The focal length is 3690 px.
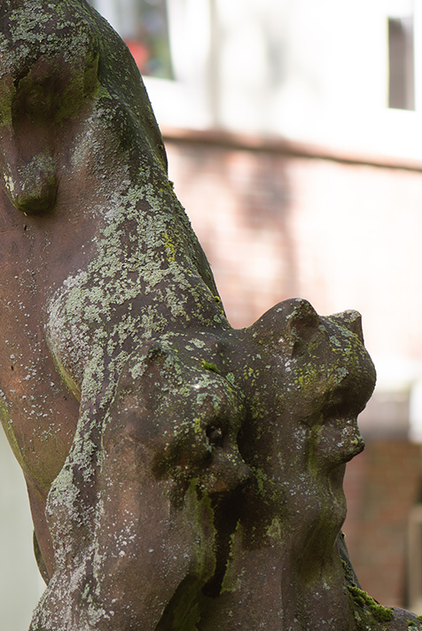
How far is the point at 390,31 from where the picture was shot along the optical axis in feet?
78.1

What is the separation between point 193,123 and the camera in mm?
21821

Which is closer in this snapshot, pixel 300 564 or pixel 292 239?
pixel 300 564

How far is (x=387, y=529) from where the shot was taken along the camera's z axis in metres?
22.5

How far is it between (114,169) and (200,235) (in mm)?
13485

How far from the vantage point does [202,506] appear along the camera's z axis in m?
7.16

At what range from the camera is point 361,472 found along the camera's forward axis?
22.2 metres

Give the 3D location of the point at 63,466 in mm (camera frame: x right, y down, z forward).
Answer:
(-306, 313, 7643)

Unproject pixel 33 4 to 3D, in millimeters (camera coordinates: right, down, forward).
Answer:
(-388, -678, 8057)

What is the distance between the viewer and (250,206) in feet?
71.9

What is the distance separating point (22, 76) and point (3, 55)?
0.20 ft

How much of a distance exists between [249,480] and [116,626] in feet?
1.46

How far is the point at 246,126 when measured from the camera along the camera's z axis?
2215 centimetres

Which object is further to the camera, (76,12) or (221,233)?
(221,233)

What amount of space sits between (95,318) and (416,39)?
53.3ft

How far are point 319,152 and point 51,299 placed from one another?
14.4m

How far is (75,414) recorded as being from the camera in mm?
7843

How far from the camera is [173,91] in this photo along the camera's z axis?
22127 mm

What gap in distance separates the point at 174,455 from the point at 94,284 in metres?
0.81

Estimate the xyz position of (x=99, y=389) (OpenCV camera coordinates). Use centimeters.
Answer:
(-23, 15, 749)

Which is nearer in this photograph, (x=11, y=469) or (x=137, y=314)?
(x=137, y=314)
